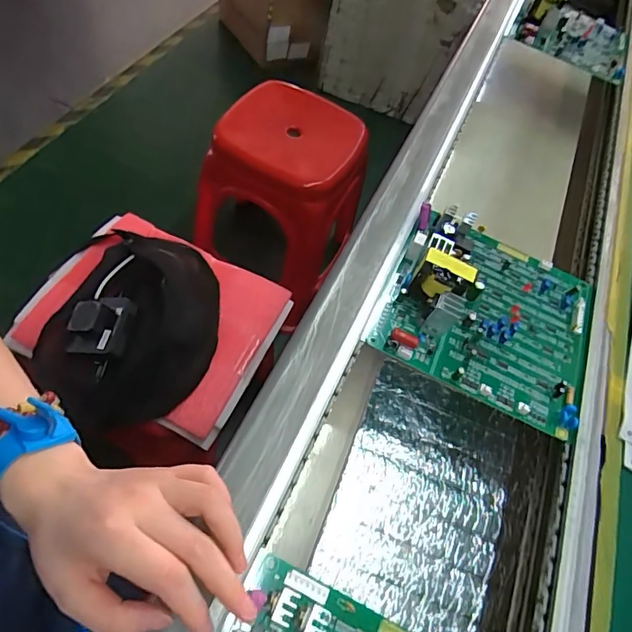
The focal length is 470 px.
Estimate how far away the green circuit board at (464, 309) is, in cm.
40.6
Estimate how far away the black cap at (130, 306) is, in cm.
62.0
